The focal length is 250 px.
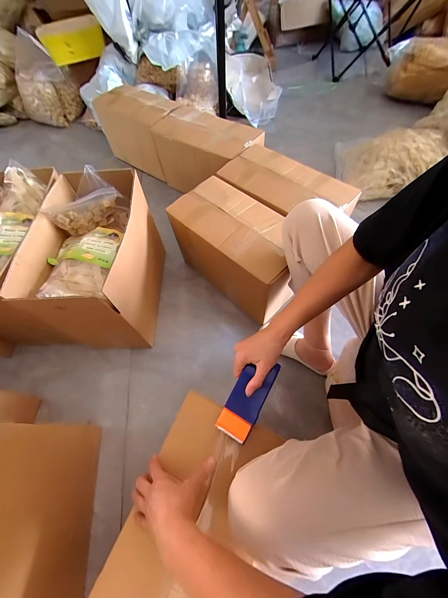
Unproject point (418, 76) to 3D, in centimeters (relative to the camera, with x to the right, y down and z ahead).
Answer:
(93.6, -107.0, 119.4)

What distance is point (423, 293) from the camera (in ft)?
0.813

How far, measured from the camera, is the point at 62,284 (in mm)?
582

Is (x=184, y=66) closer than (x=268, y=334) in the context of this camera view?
No

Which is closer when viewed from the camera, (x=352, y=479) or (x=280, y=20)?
(x=352, y=479)

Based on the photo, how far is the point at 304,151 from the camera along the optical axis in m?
1.386

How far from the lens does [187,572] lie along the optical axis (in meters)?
0.259

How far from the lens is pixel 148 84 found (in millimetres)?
1356

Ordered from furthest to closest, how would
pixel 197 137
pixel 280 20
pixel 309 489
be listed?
pixel 280 20 → pixel 197 137 → pixel 309 489

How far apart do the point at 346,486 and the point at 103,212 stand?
0.772m

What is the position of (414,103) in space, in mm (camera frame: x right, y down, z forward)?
(963, -992, 1255)

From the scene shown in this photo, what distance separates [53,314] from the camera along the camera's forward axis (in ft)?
1.877

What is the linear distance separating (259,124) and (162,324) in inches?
50.20

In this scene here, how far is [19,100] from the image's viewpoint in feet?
4.845

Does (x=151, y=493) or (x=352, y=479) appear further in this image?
(x=151, y=493)

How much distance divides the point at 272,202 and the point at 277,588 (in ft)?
2.517

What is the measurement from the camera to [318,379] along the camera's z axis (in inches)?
28.77

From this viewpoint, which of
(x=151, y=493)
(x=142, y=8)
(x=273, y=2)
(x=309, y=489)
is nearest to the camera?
(x=309, y=489)

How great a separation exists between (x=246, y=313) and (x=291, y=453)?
0.513 metres

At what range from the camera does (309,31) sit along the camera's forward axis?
1861 mm

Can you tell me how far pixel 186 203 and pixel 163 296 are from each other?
13.74 inches

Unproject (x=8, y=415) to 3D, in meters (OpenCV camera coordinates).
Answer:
(-0.508, 0.275, 0.586)

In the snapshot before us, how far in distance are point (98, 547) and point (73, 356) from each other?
483 millimetres
